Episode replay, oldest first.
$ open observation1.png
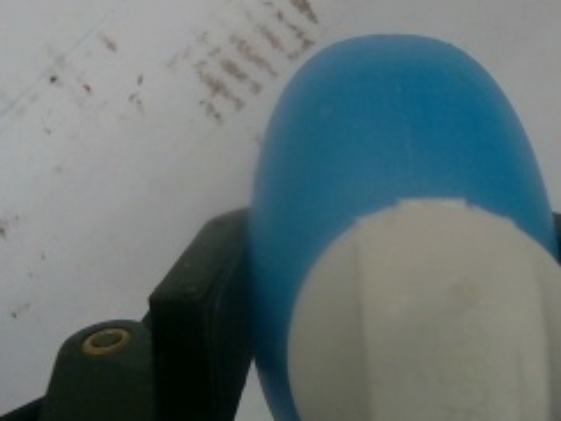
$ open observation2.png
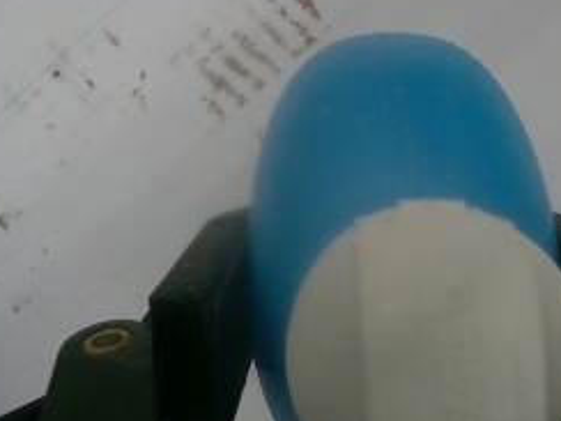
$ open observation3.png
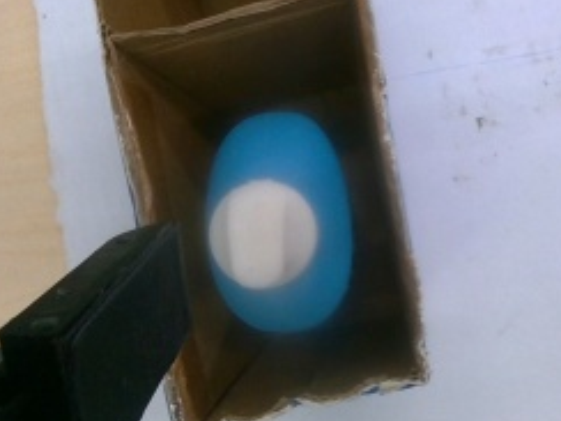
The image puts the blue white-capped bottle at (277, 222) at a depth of one hundred forty-five millimetres.
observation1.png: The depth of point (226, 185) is two hundred forty-three millimetres.
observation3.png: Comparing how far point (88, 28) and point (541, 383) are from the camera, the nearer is point (541, 383).
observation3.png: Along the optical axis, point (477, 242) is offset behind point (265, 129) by one hundred forty-two millimetres.
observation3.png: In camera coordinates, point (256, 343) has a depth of two hundred eighty-nine millimetres.
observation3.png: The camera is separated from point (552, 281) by three hundred sixteen millimetres.
